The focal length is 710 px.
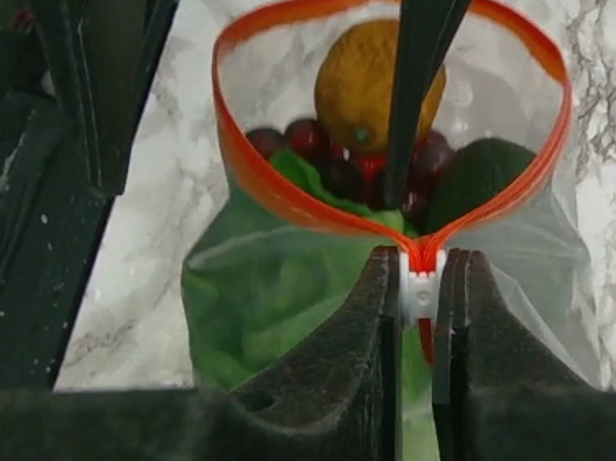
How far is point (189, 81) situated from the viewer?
513 millimetres

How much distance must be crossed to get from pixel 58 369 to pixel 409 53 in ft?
1.13

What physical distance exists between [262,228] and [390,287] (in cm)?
6.1

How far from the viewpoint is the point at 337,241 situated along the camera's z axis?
0.16 m

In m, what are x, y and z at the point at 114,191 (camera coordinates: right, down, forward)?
(-0.045, -0.010, 0.183)

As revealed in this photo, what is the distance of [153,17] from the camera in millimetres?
539

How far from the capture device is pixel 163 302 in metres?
0.45

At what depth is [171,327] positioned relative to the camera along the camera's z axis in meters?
0.44

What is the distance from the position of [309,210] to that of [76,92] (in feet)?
0.18

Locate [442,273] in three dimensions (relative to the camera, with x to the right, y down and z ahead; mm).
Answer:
(24, 8, 128)

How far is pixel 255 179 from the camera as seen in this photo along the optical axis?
0.17 m

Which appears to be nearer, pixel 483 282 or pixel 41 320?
pixel 483 282

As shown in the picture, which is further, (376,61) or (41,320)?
(41,320)

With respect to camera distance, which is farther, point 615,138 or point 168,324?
point 615,138

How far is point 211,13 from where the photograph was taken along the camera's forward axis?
1.768 feet

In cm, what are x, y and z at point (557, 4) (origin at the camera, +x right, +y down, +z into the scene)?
(20.0, -18.4, 54.2)

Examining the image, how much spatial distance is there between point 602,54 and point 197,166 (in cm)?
31.3

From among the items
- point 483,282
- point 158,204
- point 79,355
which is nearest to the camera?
point 483,282

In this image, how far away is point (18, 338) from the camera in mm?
443

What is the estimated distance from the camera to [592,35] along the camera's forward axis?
527mm

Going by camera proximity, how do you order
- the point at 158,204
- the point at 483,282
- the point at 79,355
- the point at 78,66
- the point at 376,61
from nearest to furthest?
the point at 483,282, the point at 78,66, the point at 376,61, the point at 79,355, the point at 158,204

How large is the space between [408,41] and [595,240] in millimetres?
351
